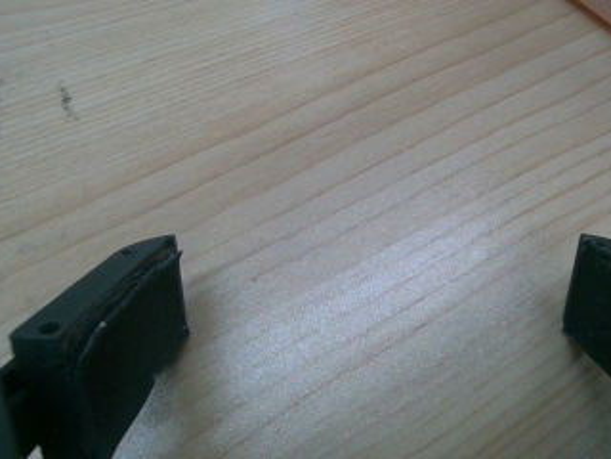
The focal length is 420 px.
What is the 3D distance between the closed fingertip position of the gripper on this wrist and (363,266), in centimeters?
0.4

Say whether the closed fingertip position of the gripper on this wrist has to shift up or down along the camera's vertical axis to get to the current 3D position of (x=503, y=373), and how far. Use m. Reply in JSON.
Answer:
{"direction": "down", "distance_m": 0.027}

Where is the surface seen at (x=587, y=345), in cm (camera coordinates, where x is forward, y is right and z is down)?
(8.2, 5.8, 2.4)

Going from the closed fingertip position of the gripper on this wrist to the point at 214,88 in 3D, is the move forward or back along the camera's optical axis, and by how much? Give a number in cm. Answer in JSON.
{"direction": "forward", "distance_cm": 2.6}

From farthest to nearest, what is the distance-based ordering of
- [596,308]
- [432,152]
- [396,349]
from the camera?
[432,152]
[396,349]
[596,308]

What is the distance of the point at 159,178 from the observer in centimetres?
12.5

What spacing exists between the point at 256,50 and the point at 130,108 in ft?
0.153

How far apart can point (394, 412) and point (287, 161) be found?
74mm

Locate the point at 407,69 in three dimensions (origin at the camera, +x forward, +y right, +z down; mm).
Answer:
(138, 35, -54)

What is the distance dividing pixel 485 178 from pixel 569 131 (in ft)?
0.112

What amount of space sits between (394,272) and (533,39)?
4.04 inches

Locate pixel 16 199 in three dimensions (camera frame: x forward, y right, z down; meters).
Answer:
(0.125, -0.084, -0.009)

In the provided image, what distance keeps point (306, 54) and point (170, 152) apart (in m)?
0.057

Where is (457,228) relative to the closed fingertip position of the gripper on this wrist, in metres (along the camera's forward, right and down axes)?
(0.000, 0.026, -0.008)

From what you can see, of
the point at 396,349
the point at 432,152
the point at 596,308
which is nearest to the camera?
the point at 596,308

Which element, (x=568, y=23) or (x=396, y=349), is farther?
(x=568, y=23)

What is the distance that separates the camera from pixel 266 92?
137 mm

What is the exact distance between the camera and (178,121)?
0.134 metres

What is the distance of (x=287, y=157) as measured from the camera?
0.126 metres

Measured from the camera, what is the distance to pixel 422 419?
94 mm

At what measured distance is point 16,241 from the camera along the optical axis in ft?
0.391

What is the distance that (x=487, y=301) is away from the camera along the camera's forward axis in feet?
0.342

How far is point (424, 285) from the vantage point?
107mm

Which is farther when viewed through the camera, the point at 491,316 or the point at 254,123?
the point at 254,123

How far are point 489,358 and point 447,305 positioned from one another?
0.052ft

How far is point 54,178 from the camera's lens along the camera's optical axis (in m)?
0.127
